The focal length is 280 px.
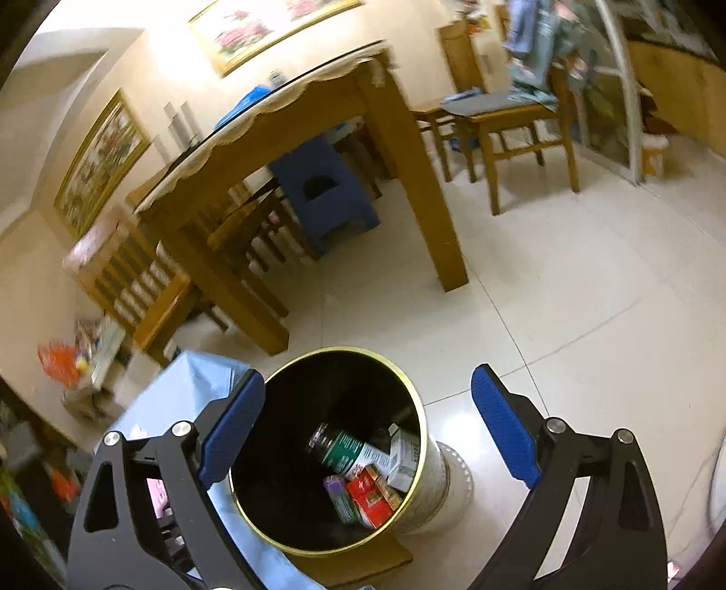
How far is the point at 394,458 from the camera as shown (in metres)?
0.338

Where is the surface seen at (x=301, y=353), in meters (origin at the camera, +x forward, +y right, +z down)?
(1.020, -0.246, 0.230)

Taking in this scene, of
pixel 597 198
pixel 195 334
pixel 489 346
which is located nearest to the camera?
pixel 489 346

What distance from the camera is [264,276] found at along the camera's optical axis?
5.307ft

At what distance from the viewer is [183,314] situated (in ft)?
2.719

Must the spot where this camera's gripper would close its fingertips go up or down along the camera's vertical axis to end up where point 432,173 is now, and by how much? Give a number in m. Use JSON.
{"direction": "up", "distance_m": 0.335}

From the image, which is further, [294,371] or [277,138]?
[277,138]

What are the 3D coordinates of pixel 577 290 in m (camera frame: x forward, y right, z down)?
(0.665, 0.634, -0.005)

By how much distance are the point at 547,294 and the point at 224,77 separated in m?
2.429

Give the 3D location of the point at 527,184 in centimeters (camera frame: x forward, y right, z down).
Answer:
(112.5, 78.6, -52.9)

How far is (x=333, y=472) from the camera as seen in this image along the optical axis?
34.7 cm

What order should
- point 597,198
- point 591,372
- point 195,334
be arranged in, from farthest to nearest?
point 195,334 > point 597,198 > point 591,372

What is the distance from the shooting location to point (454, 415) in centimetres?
62.1

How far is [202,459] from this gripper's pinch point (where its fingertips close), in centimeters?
8.5

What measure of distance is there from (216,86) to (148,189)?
1.153m

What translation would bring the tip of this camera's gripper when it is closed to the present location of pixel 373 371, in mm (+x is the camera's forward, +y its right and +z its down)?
(184, 7, 54)

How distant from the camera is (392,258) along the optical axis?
3.941 feet

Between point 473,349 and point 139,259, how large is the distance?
1429 millimetres

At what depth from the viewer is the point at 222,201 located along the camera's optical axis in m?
1.452

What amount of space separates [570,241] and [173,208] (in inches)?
51.16

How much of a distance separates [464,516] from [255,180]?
7.392 feet

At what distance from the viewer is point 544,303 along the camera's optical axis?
0.700 meters

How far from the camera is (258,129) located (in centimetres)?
53.7

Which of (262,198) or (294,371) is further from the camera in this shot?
(262,198)

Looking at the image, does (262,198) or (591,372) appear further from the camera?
(262,198)

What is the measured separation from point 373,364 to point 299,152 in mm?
1169

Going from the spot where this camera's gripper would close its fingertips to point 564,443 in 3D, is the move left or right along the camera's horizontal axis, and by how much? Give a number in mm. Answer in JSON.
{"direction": "right", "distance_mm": 57}
